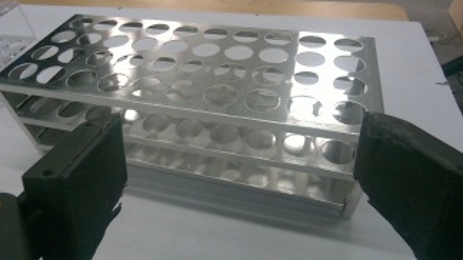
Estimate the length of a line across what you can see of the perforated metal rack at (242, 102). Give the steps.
Real span: about 11.2 cm
Edges: (170, 170), (201, 25)
Span in pixels = sqrt((201 - 170)^2 + (170 - 25)^2) = 148 px
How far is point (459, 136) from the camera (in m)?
0.245
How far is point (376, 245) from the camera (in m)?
0.185
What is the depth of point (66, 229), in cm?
6.9
